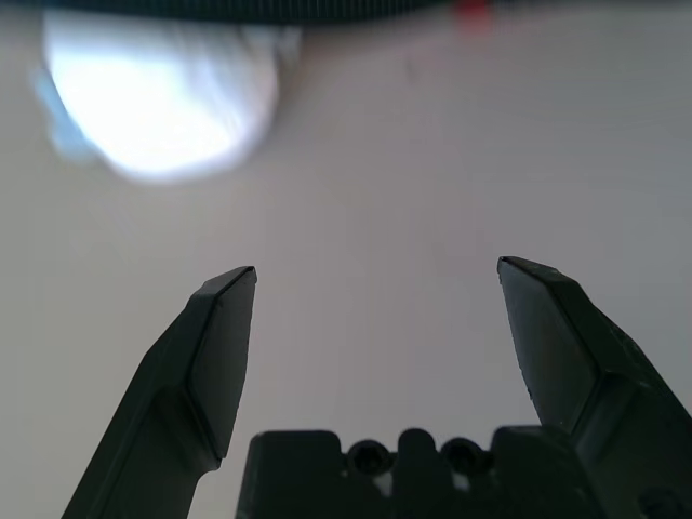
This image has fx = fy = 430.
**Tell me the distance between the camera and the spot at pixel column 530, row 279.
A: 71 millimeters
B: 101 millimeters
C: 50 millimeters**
B: 101 millimeters

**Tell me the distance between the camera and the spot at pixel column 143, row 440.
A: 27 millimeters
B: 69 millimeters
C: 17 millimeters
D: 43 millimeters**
B: 69 millimeters

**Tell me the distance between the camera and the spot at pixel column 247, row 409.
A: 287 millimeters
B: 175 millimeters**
B: 175 millimeters

